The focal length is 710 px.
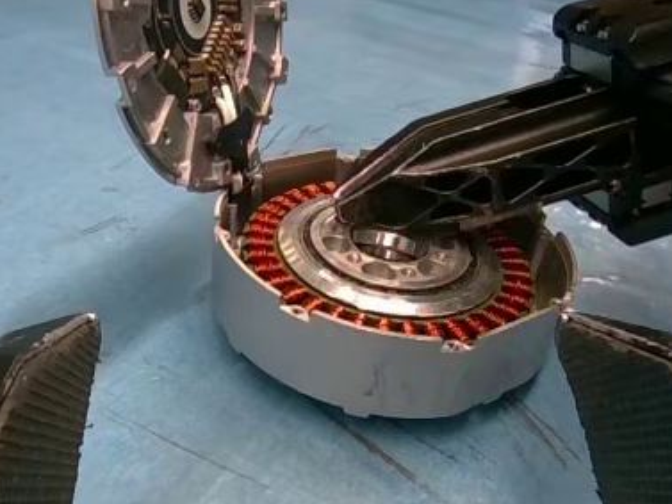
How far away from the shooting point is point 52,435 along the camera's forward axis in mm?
82

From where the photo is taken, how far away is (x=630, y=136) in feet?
0.57

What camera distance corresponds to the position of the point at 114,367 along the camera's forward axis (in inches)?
6.78

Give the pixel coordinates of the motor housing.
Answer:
[385, 300]

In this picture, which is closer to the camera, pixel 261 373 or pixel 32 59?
pixel 261 373

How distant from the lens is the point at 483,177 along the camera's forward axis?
175mm

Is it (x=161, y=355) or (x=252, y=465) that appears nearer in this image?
(x=252, y=465)

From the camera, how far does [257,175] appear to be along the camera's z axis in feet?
0.67

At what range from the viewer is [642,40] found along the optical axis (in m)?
0.17

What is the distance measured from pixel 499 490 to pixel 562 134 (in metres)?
0.09

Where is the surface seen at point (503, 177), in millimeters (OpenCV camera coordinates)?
(40, -18, 176)

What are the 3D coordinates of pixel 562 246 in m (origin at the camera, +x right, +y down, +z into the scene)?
(0.058, -0.001, 0.188)

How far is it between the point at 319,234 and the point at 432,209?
30 millimetres

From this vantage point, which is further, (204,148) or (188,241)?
(188,241)

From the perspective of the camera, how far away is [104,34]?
13.7 centimetres

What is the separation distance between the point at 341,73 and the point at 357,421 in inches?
10.55

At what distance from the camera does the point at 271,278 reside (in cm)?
17.1

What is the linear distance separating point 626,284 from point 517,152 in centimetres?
9.3
